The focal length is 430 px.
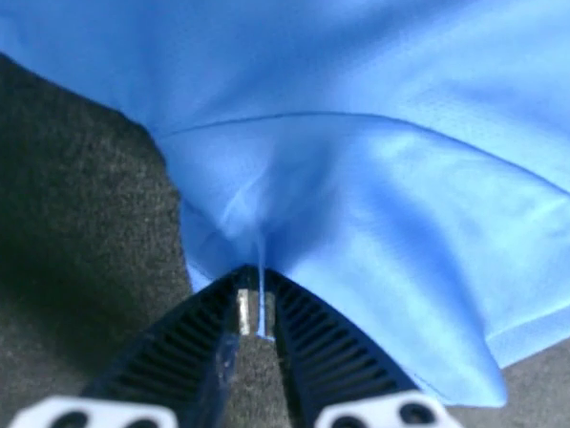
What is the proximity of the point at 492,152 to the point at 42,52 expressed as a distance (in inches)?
4.96

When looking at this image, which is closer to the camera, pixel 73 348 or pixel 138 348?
pixel 138 348

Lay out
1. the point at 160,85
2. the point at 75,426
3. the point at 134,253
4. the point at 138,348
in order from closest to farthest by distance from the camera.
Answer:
the point at 75,426, the point at 138,348, the point at 160,85, the point at 134,253

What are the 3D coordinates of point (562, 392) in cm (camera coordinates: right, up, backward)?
(11.0, -7.1, -17.5)

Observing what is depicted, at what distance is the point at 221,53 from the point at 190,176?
3.5 centimetres

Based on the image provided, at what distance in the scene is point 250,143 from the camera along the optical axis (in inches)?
4.80

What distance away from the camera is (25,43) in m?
0.114

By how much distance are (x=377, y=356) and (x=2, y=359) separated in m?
0.168

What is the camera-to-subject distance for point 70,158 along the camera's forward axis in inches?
5.22

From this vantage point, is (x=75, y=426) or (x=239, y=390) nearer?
(x=75, y=426)

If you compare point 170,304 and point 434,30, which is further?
point 170,304

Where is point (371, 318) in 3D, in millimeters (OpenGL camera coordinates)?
(29, -35, -146)

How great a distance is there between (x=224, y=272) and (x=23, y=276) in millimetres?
80

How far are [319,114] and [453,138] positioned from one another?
38 mm

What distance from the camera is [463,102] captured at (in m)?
0.117

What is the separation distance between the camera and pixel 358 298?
0.142m

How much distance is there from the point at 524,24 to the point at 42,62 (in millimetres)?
126

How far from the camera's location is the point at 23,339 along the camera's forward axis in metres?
0.174

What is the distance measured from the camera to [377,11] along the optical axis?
10.6 centimetres

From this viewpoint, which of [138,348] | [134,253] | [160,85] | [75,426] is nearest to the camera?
[75,426]

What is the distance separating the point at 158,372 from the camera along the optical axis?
0.085 metres

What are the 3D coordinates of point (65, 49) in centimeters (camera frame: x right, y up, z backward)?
(-5.9, 4.4, -11.4)

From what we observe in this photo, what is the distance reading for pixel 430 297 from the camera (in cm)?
14.2
